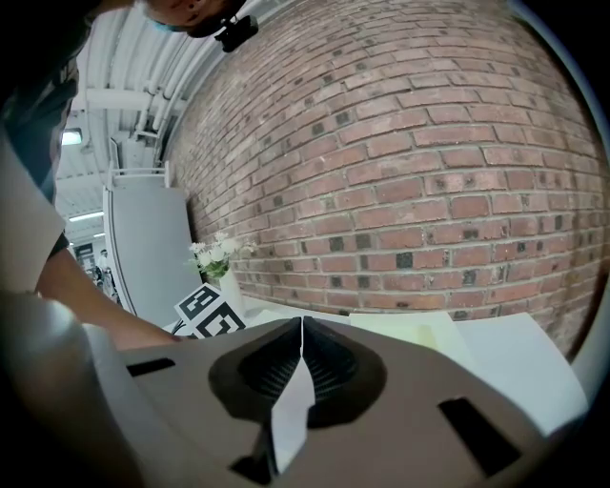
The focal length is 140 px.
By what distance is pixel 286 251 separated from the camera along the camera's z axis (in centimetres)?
50.7

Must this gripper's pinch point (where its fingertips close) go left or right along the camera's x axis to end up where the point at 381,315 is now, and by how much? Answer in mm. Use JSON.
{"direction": "right", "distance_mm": 192}

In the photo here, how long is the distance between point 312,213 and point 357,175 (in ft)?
0.552

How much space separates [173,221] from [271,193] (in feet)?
2.479

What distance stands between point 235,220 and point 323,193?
1.447 ft

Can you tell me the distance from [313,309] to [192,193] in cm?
111.1

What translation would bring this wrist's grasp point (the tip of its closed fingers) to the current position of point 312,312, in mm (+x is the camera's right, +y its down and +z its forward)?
(33, 182, 373)

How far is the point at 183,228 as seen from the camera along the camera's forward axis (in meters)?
0.781

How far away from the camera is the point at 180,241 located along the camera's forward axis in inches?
29.89

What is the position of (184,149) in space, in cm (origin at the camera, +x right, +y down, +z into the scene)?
(-102.0, -81.9, 86.6)

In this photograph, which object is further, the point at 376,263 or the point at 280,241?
the point at 280,241

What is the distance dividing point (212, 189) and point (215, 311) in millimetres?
784

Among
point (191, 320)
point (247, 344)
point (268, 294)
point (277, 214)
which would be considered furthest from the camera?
point (268, 294)

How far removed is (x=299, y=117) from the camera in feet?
1.223

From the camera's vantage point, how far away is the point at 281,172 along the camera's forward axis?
0.450 m

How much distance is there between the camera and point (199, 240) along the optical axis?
90.3 cm

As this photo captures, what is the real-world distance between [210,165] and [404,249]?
98.6 cm

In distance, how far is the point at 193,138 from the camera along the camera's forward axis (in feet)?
2.469

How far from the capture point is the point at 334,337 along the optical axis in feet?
0.246

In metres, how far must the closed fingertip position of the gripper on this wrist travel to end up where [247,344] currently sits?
0.047

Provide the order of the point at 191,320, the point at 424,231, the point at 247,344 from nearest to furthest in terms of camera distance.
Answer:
1. the point at 247,344
2. the point at 191,320
3. the point at 424,231

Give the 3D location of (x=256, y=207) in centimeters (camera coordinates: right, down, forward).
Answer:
(-18.9, -15.1, 54.0)

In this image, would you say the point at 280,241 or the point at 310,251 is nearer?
the point at 310,251

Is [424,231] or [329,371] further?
[424,231]

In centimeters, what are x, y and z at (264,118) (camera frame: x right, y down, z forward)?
(-15.5, -48.8, 43.5)

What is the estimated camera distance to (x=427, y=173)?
25.2 cm

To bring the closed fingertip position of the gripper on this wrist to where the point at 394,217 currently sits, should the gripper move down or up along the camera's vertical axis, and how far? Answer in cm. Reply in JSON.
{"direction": "up", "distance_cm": 12.1}
